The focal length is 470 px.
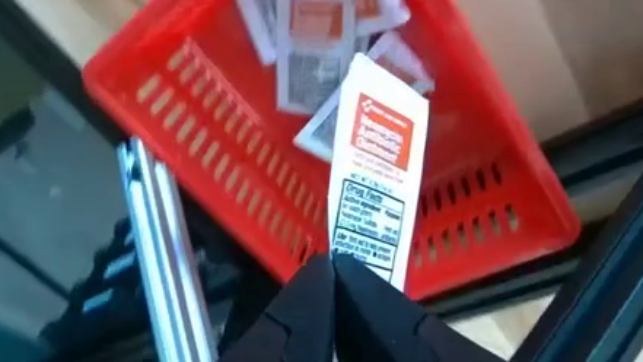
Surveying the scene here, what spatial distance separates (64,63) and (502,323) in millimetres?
265

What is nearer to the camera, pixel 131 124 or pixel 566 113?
pixel 131 124

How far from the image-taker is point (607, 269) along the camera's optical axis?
0.540ft

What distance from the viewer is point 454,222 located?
0.669 ft

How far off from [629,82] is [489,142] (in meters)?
0.06

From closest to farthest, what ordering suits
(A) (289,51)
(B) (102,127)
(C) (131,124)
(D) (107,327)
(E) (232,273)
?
(C) (131,124) → (A) (289,51) → (B) (102,127) → (E) (232,273) → (D) (107,327)

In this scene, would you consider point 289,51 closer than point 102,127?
Yes

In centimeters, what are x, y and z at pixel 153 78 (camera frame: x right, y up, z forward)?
(-6.4, 3.9, 17.8)

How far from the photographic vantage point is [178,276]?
0.23 m

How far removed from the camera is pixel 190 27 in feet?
0.63

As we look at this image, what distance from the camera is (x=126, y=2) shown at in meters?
0.20

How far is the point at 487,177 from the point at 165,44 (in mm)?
143

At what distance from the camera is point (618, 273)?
0.540ft

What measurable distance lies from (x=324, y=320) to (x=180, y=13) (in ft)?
0.43

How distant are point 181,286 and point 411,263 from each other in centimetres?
11.4

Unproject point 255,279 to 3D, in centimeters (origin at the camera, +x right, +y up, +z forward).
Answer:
(-3.8, -5.7, 27.0)

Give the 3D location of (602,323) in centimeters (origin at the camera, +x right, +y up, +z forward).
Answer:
(9.0, -4.6, 15.7)

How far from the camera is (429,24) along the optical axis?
0.599 ft

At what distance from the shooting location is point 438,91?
0.20 meters

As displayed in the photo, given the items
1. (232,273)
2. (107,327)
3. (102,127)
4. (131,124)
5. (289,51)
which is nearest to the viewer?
(131,124)

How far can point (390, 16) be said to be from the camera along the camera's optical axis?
178mm

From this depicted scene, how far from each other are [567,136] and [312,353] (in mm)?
186
